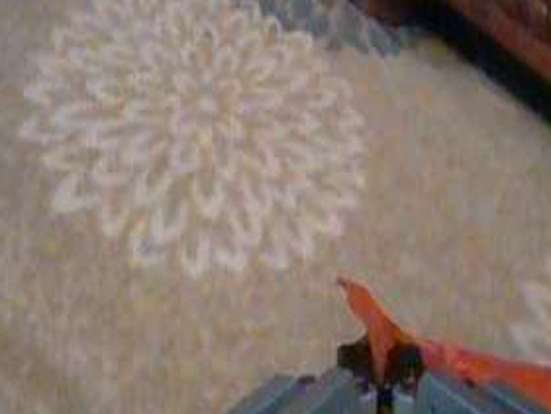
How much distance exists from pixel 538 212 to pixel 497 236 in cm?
7.0

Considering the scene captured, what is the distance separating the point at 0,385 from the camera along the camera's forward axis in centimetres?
44.2

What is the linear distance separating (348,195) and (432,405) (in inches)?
18.19

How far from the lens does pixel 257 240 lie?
0.560 metres

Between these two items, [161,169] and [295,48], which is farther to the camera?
[295,48]

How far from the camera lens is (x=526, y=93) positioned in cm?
79.0

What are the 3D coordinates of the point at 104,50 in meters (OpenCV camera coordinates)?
(-0.167, -0.119, 0.653)

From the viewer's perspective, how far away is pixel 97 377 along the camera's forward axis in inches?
18.17

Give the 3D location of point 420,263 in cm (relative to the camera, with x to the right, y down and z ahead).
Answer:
(13.7, 3.9, 58.8)

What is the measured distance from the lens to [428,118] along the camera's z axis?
71.3 cm

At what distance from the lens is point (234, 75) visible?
680mm

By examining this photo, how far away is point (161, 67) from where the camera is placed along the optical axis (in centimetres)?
65.8

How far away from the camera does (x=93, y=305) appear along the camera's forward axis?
492 millimetres

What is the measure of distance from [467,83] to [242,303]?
0.404m

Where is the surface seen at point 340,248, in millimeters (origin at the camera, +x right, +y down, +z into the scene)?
(60, 27, 577)

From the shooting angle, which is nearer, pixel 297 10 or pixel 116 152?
pixel 116 152

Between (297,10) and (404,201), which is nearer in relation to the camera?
(404,201)

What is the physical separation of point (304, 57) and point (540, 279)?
0.312 metres

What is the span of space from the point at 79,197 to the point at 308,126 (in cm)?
23.4

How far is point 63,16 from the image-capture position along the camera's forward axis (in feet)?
2.185

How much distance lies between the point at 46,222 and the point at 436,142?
1.318 feet
